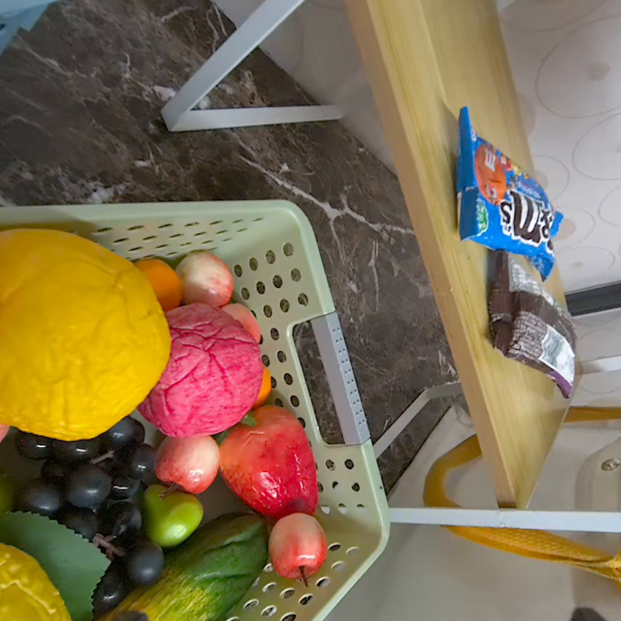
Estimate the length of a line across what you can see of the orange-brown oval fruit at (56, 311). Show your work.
Real size ~ 6.5 cm
Edges: (19, 427), (80, 237)
Size in pixels = sqrt((80 - 19)**2 + (427 - 237)**2) = 200 px
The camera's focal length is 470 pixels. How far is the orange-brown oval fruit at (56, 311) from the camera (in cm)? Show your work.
Depth = focal length * real size / size in pixels = 470 * 6.5 / 200 = 15.3 cm
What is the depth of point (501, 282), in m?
0.271
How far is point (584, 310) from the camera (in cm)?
81.1
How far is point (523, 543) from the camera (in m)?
0.279
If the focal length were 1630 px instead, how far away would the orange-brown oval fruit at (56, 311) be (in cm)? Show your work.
Depth = focal length * real size / size in pixels = 1630 * 6.5 / 200 = 53.0 cm
